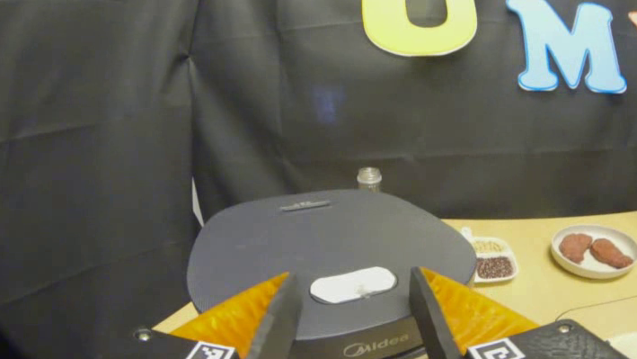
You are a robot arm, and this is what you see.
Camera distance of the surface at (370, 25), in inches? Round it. Depth: 25 in.
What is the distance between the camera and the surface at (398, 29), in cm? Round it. It's about 60 cm away.
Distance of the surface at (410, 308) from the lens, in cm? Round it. Close to 15 cm.
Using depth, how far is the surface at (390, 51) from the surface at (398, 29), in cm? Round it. Somewhere around 7 cm.
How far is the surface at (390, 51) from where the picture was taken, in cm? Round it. It's roughly 63 cm from the lens.
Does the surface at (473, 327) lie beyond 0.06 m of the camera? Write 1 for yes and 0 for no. 1
